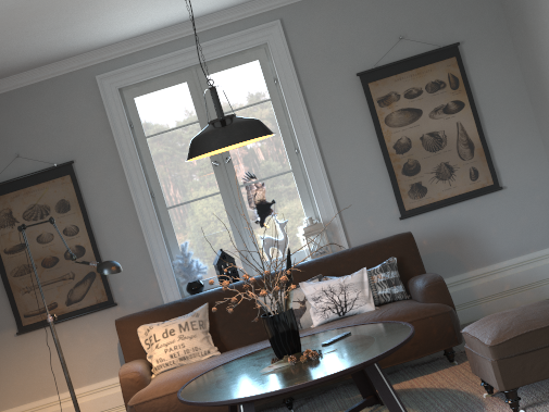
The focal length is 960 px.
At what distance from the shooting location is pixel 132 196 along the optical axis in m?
7.13

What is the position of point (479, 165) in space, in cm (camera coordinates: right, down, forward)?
(151, -30, 730)

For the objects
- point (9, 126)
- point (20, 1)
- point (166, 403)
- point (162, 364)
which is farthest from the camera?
point (9, 126)

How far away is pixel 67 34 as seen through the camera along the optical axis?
6.23 meters

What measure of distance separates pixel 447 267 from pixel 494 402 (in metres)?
2.36

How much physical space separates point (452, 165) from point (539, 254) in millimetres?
925

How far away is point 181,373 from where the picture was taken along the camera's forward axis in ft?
19.8

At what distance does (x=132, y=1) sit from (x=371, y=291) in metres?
2.42

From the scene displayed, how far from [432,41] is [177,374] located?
10.4ft

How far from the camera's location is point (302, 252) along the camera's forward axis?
23.9 ft

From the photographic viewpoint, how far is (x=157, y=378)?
6110 millimetres

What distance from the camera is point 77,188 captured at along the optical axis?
711 centimetres

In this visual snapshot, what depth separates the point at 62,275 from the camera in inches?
280

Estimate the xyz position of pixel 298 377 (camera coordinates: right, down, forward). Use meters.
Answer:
(0.11, 0.83, 4.68)

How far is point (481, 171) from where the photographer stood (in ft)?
24.0

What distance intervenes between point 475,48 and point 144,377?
11.4ft

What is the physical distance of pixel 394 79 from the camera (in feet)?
23.8

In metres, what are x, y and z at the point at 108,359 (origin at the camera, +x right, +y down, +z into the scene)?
(-1.25, 1.15, 7.17)

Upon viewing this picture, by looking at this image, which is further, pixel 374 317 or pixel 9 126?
pixel 9 126

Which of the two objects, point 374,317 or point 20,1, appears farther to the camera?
point 374,317

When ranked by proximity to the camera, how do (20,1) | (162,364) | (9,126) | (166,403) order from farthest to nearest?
(9,126)
(162,364)
(166,403)
(20,1)

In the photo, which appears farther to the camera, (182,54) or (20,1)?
(182,54)

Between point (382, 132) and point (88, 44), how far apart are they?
2246 mm
